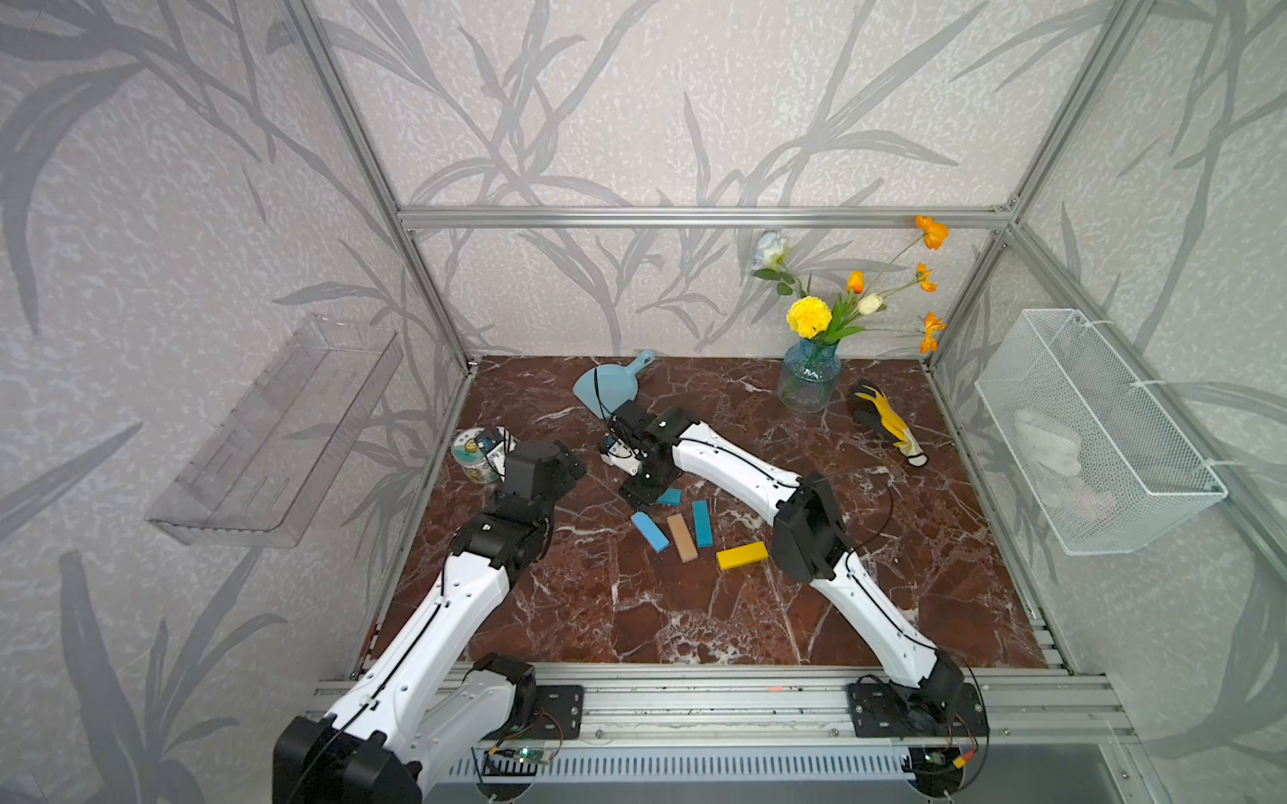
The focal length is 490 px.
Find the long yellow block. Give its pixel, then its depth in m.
(728, 557), 0.911 m
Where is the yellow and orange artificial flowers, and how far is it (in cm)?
(822, 307), 89.2 cm
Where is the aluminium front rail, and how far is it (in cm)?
(716, 706), 76.7 cm
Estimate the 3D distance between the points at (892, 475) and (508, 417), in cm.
84.8
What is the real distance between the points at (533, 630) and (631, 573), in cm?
18.7
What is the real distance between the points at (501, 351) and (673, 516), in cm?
64.2
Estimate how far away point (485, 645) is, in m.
0.82
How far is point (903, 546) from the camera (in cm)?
92.9
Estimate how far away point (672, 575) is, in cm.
89.1
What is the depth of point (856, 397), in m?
1.13
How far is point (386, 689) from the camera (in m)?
0.42
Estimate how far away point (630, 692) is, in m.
0.78
